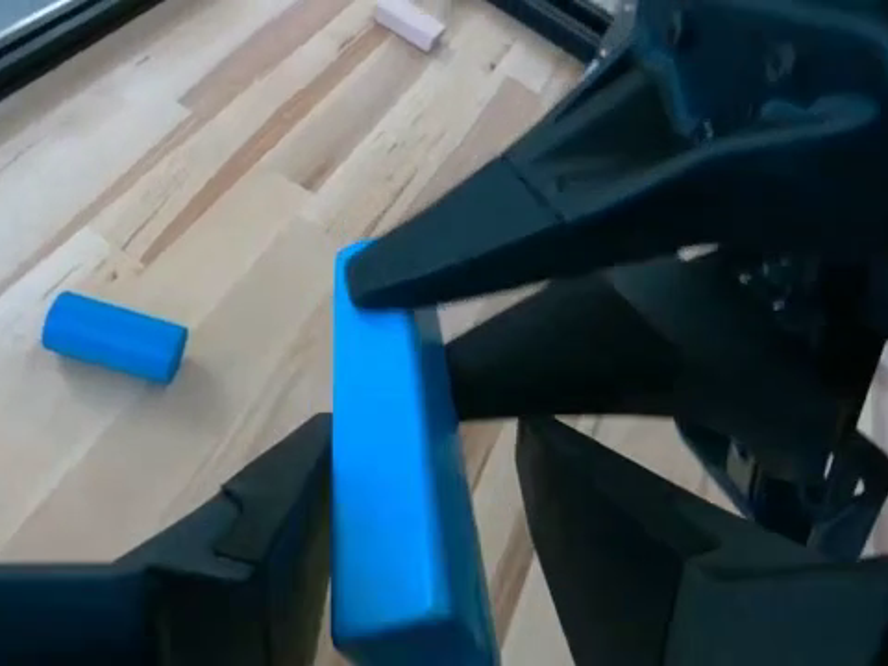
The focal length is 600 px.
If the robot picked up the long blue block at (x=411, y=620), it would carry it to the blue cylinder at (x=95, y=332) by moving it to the left in the frame.
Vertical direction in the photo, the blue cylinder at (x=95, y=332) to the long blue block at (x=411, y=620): down.
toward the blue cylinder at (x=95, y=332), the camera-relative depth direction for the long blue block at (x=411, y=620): farther
